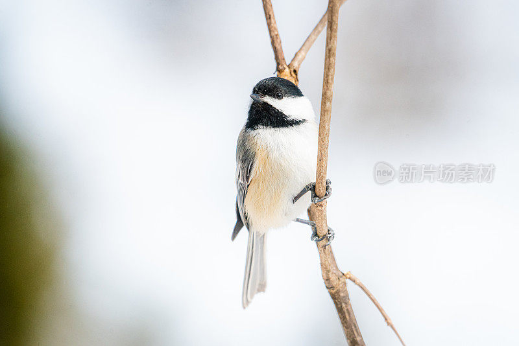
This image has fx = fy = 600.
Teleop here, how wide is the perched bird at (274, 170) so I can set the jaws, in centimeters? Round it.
5 centimeters.
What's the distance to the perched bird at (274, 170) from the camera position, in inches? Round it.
12 inches.
